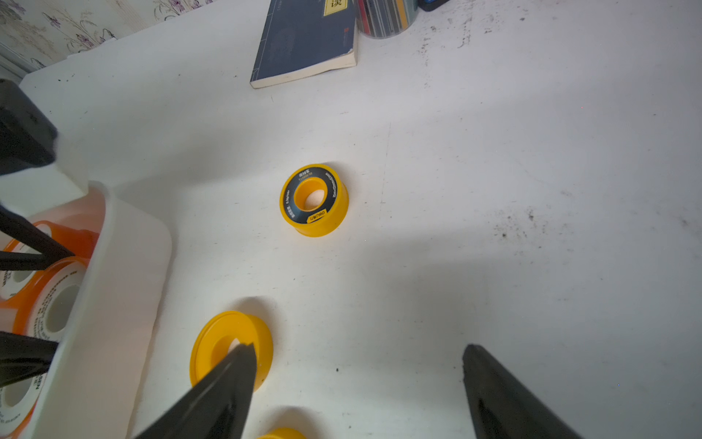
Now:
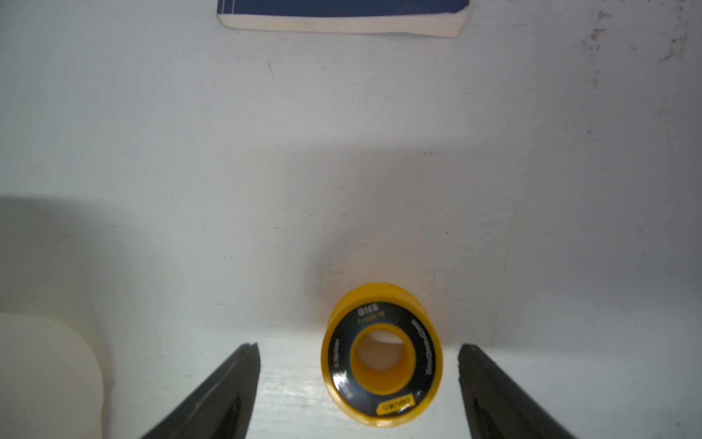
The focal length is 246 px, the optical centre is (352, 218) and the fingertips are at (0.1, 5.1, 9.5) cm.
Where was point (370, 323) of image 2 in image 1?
[305, 179]
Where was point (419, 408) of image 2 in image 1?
[328, 214]
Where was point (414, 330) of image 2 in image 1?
[326, 178]
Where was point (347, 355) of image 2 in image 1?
[292, 196]
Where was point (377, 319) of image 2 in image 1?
[308, 176]
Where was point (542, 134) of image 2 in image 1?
[401, 91]
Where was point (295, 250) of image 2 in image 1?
[277, 169]
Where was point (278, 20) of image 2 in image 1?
[275, 78]
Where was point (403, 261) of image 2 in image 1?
[331, 162]
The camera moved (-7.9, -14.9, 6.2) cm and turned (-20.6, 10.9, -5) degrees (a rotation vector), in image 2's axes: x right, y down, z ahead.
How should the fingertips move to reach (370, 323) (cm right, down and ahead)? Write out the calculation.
Same point in image 1: (305, 179)
Lens distortion: small
Without the rotation = (305, 179) rotated by (20.6, -10.9, 5) degrees = (252, 65)
Disparity in y = 65 - 323 = -258 px
Pixels from centre = 65 - 218 = -153 px
Depth = (focal length · move down - pixels from centre · move ahead) / disparity = (246 · (-14.9) - (-153) · 6.2) / (-258) = (-3665.4 - (-948.6)) / (-258) = -2716.8 / (-258) = 10.5 cm
Right of the camera ≈ 0.8 cm
Down from the camera ≈ 4.2 cm
Offset = (right, down, depth) - fingertips = (0.8, 4.2, 10.5) - (0.1, 5.1, 9.5) = (0.7, -0.9, 1.0) cm
Between the fingers? maybe
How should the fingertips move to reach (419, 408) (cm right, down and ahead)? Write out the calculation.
Same point in image 1: (328, 214)
Lens distortion: small
Without the rotation = (328, 214) rotated by (20.6, -10.9, 5) degrees = (280, 114)
Disparity in y = 114 - 408 = -294 px
Pixels from centre = 114 - 218 = -104 px
Depth = (focal length · move down - pixels from centre · move ahead) / disparity = (246 · (-14.9) - (-104) · 6.2) / (-294) = (-3665.4 - (-644.8)) / (-294) = -3020.6 / (-294) = 10.3 cm
Right of the camera ≈ 2.8 cm
Down from the camera ≈ 7.4 cm
Offset = (right, down, depth) - fingertips = (2.8, 7.4, 10.3) - (0.1, 5.1, 9.5) = (2.7, 2.3, 0.8) cm
Between the fingers? no
